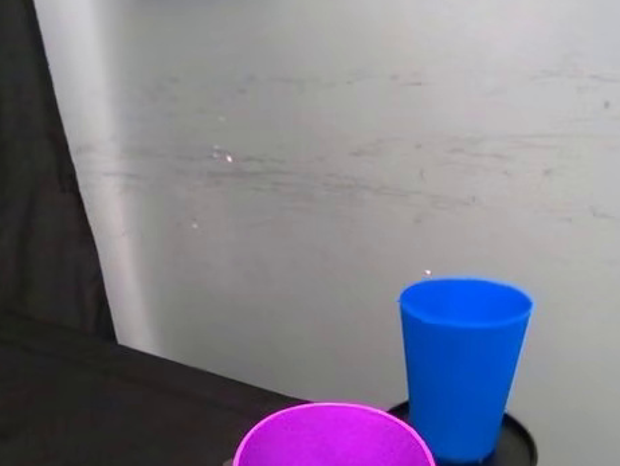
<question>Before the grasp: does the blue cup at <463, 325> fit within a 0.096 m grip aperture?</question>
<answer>Yes</answer>
